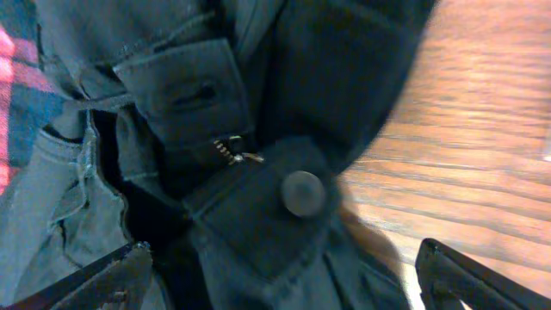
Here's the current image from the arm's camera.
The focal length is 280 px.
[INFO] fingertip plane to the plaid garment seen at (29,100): 88 millimetres.
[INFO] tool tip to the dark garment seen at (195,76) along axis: 45 millimetres.
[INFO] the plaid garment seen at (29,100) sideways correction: 144 millimetres left.
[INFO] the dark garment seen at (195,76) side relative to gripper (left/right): Left.
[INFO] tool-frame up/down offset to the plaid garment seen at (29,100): 30 millimetres up.
